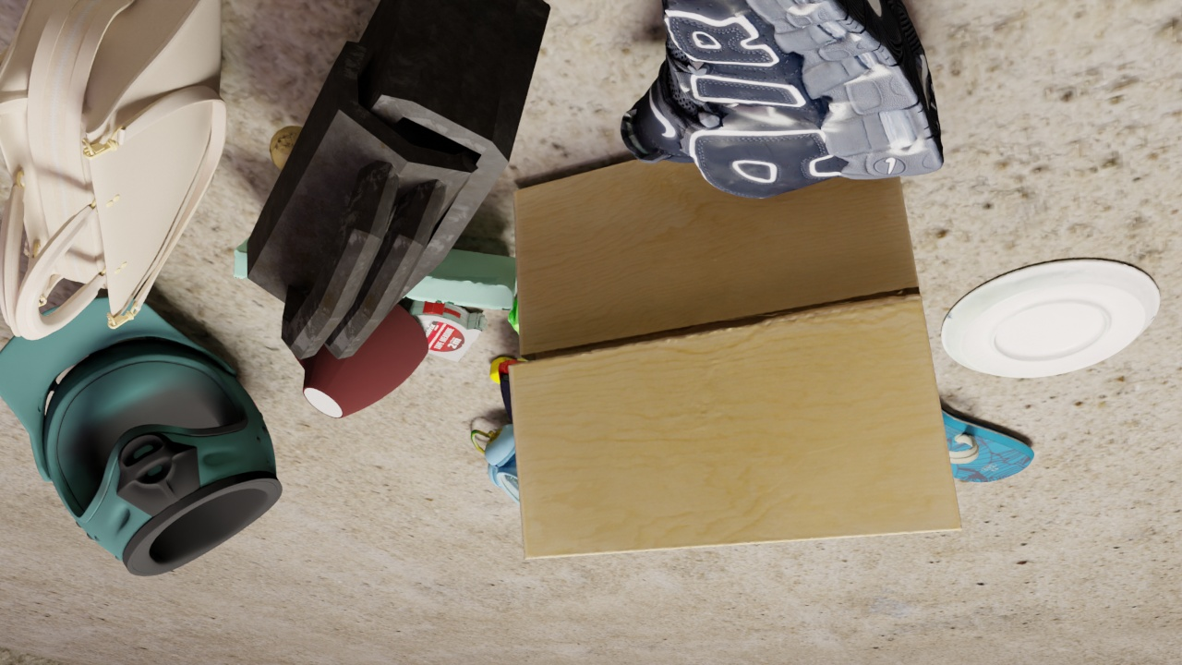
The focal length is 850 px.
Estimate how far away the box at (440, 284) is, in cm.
62.1
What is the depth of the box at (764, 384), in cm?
51.5
